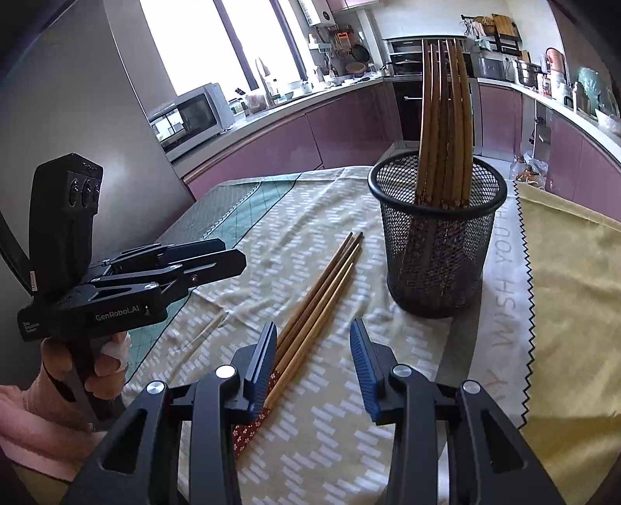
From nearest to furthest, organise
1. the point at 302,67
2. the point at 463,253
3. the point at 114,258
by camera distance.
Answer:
the point at 463,253, the point at 114,258, the point at 302,67

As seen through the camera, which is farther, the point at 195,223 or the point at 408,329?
the point at 195,223

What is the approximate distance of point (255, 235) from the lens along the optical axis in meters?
0.320

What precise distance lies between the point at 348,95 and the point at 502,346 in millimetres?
1736

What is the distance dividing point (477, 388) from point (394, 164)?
0.499ft

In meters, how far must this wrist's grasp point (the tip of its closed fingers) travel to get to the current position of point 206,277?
0.075

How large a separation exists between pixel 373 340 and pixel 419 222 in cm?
9.6

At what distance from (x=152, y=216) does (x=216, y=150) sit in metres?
0.350

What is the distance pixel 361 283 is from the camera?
21.0 cm

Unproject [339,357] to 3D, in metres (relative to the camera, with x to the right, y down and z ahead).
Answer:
(0.020, 0.066, 0.168)

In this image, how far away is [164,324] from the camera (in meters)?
0.250

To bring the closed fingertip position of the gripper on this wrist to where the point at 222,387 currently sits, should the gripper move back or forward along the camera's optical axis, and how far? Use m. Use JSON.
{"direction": "back", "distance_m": 0.059}

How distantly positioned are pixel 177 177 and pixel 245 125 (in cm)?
39.4

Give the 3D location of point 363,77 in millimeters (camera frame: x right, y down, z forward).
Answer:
(439, -1638, 1522)

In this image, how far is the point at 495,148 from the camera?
1.536 metres

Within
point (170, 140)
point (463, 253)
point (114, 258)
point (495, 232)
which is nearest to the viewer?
point (463, 253)

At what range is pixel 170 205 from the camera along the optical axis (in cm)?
56.3

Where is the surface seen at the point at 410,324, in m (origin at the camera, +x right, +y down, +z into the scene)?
(0.075, 0.042, 0.168)

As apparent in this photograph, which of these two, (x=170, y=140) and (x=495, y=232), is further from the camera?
(x=170, y=140)

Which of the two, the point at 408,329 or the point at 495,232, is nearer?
the point at 408,329

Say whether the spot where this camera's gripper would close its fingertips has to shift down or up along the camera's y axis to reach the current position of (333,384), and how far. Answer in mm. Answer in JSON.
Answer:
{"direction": "down", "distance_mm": 45}

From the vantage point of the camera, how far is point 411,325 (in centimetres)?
16.7

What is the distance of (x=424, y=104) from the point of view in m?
0.134

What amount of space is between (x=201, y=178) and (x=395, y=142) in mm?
2140

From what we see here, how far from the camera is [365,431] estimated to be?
0.124 meters

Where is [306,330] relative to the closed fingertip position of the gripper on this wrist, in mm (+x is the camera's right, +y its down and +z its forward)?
(-5, 13, 59)

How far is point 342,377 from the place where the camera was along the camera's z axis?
15.7 centimetres
